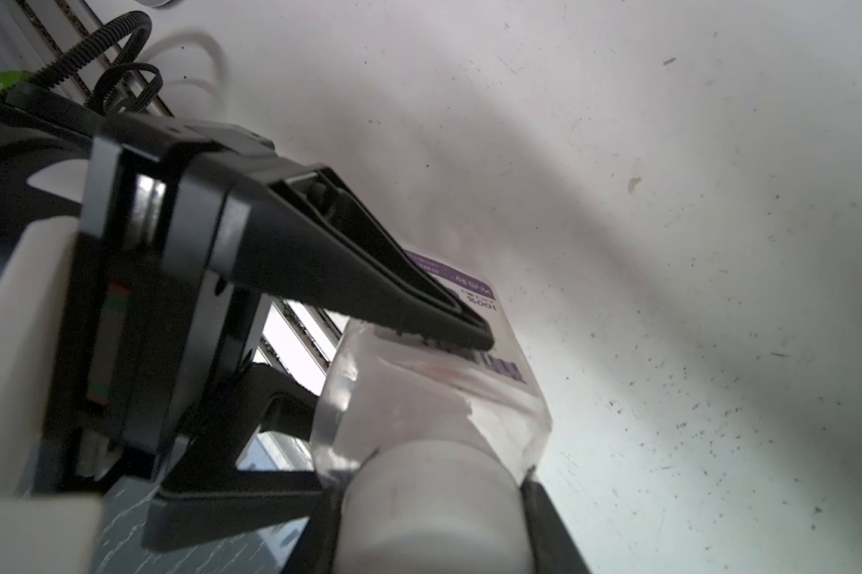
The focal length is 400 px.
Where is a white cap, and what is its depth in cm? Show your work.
Location: (433, 566)
Edges: (338, 540), (528, 540)
Apparent span = 528 - 338 = 190 px
Physical span ≈ 3.5 cm
Distance = focal length × physical span / apparent span = 400 × 3.5 / 190 = 7.4 cm
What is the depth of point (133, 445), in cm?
10.3
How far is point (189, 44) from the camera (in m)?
0.34
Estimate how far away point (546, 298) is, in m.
0.27
